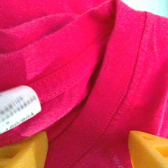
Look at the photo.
What's the distance between the collar at (124, 88) and point (30, 138), in cm? Tell me briefly. Answer: The distance separating the collar at (124, 88) and point (30, 138) is roughly 6.3 cm.
Could you work out the distance between point (29, 25) and point (38, 161), in cm? Tell me briefly. Answer: From point (29, 25) to point (38, 161) it is 7.8 cm.
Quick one: depth of the collar at (124, 88), in cm? Tell me briefly. Answer: The collar at (124, 88) appears at a camera distance of 8.9 cm.
Camera distance of point (28, 15), in cm? Tell me briefly. Answer: Along the camera's viewing axis, point (28, 15) is 9.7 cm out.
What is the depth value of point (79, 149), in cm? Tell me briefly. Answer: Point (79, 149) is at a depth of 9.1 cm.
What distance separates point (82, 35) from point (124, 113), in cm? Tell me briefly. Answer: The 3D distance between point (82, 35) and point (124, 113) comes to 5.7 cm.
